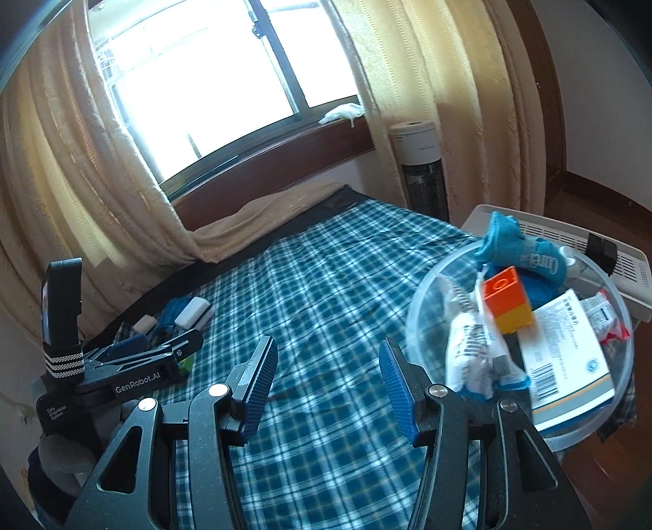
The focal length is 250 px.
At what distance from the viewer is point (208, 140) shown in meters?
0.599

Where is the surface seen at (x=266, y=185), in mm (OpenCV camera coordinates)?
(-147, -224, 579)

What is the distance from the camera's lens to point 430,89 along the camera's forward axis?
18.82 inches

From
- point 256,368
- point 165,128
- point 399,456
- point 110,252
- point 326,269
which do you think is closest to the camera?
point 256,368

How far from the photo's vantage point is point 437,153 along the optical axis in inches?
20.48

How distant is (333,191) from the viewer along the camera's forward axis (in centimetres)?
59.4

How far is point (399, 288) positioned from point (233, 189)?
1.520 feet

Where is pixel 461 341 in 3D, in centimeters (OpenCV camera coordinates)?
(9.9, 4.7, 16.0)

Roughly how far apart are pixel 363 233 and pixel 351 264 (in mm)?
82

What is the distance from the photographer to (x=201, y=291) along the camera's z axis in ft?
1.504

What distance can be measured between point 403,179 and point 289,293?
1.464 ft

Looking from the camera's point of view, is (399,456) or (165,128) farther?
(165,128)

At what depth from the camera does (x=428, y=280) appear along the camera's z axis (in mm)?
230

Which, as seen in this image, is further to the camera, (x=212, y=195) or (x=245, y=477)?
(x=212, y=195)

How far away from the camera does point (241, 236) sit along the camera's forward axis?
0.538m

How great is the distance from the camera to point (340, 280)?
0.331 metres

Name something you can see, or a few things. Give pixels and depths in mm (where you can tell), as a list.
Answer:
- table (326, 285): 332 mm
- orange-and-yellow block (507, 304): 153 mm
- white heater (623, 261)
- tall white-topped fan (419, 171): 560 mm
- clear bowl (424, 298)
